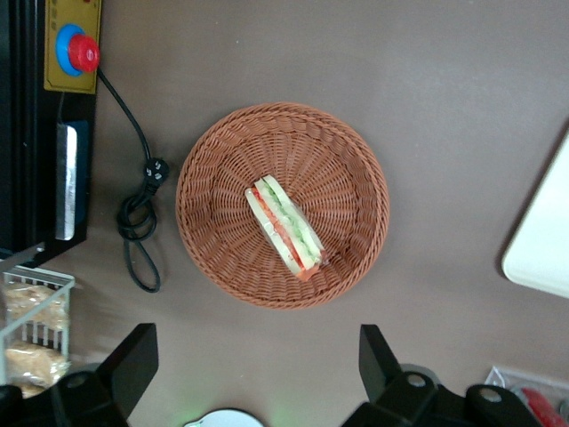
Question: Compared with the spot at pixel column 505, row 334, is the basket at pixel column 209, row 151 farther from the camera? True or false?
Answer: False

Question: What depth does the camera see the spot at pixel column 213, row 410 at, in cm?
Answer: Around 65.6 centimeters

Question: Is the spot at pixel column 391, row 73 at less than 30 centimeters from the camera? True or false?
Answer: False

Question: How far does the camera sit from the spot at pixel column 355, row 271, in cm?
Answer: Around 48.7 centimeters

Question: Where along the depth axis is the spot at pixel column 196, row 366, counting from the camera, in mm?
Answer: Around 628 millimeters

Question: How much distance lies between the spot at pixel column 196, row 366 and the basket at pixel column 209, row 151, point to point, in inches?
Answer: Around 15.7 inches

